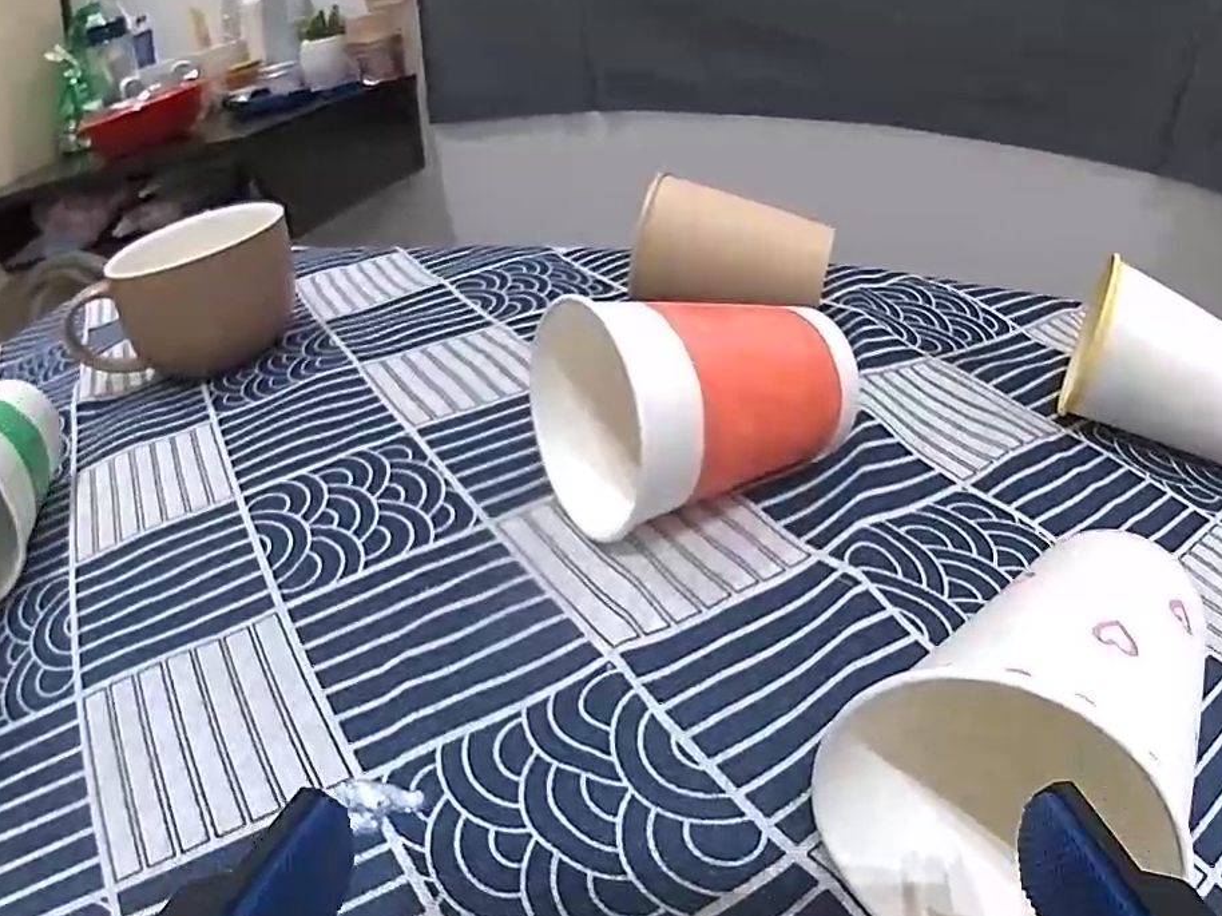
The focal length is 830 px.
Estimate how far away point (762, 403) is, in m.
0.244
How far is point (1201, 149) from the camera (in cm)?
73.2
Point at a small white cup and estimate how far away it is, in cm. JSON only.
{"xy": [1165, 371], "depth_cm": 27.4}
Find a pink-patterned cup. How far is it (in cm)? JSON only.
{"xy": [1076, 673], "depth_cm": 12.0}
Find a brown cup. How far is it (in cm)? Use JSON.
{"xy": [199, 292], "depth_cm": 32.4}
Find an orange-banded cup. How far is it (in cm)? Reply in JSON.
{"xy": [661, 407], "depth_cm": 21.8}
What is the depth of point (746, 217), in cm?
35.3
